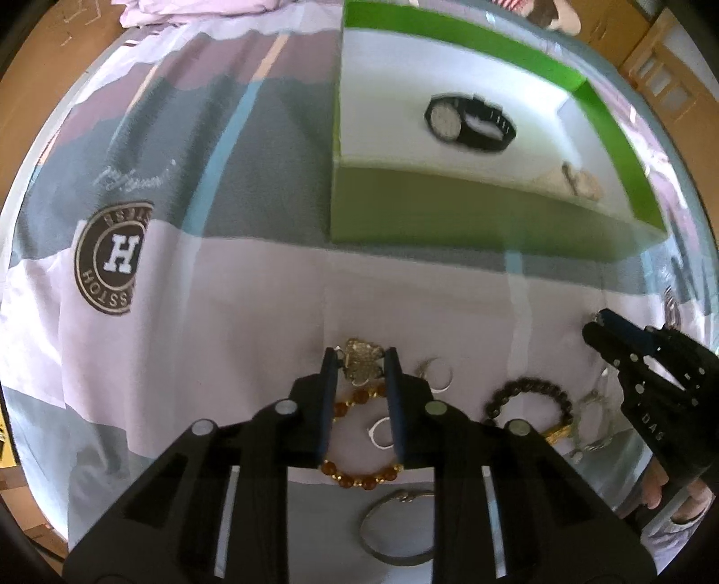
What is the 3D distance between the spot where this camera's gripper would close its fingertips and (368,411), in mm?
31

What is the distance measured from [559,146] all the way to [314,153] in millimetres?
252

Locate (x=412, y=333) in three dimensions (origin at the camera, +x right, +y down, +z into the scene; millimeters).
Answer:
(29, 26, 145)

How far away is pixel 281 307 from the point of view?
14.0 cm

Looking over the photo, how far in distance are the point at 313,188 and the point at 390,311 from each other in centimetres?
8.6

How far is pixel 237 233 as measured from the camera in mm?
148

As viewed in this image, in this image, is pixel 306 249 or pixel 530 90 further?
pixel 530 90

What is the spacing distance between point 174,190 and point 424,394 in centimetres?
17.3

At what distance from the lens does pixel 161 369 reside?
0.116 metres

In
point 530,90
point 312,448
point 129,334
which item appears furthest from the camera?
point 530,90

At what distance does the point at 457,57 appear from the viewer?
0.185 meters

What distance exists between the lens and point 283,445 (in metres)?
0.062

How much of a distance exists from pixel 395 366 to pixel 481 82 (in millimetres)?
289

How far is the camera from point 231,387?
0.126 metres

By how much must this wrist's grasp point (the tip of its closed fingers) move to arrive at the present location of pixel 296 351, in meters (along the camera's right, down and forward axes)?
(-0.032, -0.001, 0.005)

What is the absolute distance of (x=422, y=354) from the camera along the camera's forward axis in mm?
143

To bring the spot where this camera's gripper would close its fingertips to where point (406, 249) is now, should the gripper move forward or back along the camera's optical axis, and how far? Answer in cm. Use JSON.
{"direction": "forward", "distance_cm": 2.6}

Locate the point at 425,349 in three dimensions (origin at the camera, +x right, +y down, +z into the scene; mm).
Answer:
(36, 35, 144)

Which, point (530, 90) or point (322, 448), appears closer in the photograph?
point (322, 448)

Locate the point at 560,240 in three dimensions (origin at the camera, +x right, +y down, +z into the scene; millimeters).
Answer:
(129, -29, 141)

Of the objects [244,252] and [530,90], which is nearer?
[244,252]

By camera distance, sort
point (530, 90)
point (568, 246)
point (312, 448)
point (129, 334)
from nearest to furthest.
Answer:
point (312, 448) → point (129, 334) → point (568, 246) → point (530, 90)

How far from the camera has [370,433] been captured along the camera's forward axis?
0.424 feet

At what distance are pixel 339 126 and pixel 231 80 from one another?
0.187 metres

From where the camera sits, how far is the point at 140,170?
0.486 ft

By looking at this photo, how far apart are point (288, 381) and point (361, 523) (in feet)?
0.314

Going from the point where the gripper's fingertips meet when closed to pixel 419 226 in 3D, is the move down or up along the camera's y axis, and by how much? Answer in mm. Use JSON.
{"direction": "up", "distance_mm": 64}
